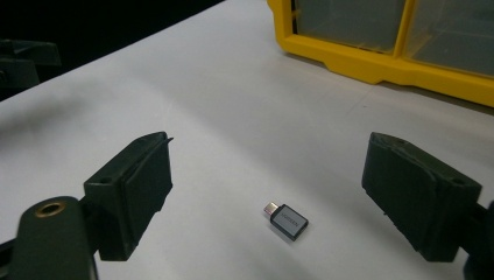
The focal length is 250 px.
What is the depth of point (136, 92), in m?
0.309
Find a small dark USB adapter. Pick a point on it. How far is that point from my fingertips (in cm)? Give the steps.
Where the fingertips would meet: pixel (266, 154), depth ≈ 11.2 cm
Small dark USB adapter: pixel (287, 219), depth ≈ 15.1 cm
Forward = object depth − fingertip depth = 15.1 − 11.2 = 3.9 cm
Right of the fingertips ≈ 1.5 cm
Down from the fingertips ≈ 4.1 cm
Distance = √(forward² + right² + down²) = √(3.9² + 1.5² + 4.1²) = 5.9 cm
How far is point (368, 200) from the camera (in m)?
0.158
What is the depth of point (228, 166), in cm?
19.8
